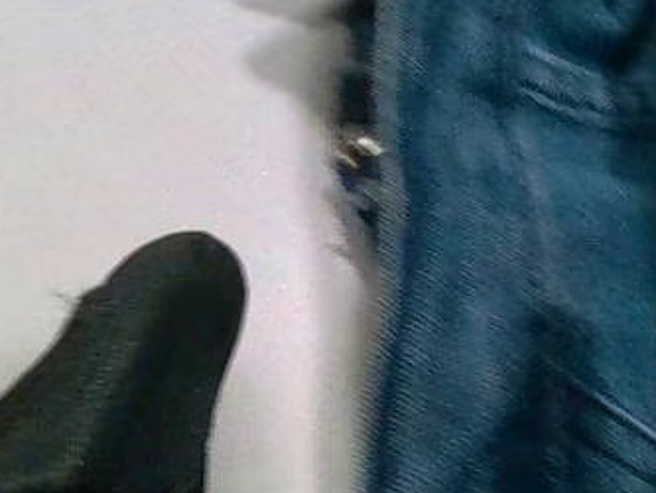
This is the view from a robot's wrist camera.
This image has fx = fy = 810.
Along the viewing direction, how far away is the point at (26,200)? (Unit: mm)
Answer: 185 mm
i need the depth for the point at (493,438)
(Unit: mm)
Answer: 118 mm
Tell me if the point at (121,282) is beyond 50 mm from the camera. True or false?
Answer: true
